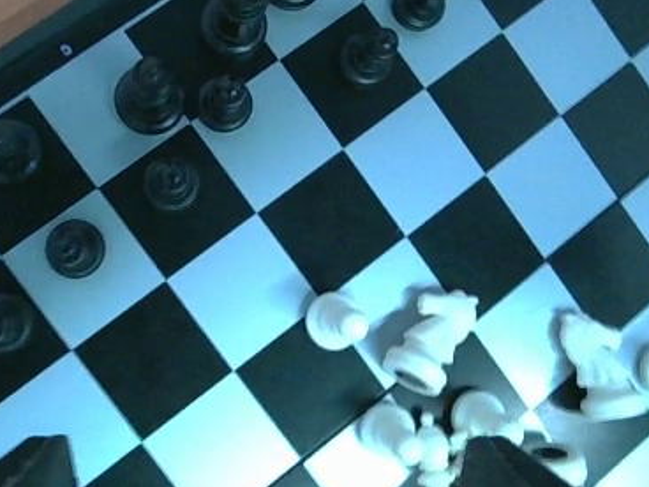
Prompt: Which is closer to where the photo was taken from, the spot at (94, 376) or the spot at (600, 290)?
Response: Of the spot at (94, 376) and the spot at (600, 290), the lower depth value goes to the spot at (94, 376).

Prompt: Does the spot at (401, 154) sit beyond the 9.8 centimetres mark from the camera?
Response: yes

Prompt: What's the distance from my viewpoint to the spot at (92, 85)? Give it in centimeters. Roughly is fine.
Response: From the lens, the spot at (92, 85) is about 18 centimetres away.

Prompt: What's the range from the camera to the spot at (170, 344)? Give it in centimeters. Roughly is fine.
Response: Measured from the camera, the spot at (170, 344) is 19 centimetres away.

